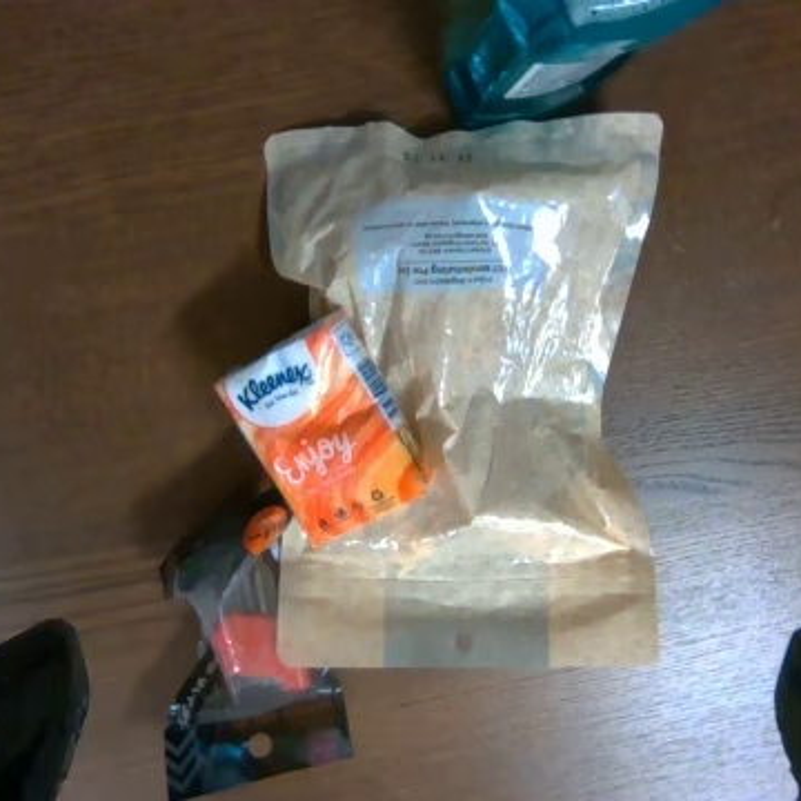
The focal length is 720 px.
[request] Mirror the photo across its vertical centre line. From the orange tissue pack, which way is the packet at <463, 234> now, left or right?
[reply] left
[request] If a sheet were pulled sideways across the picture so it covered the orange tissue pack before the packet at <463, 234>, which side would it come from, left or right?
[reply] left
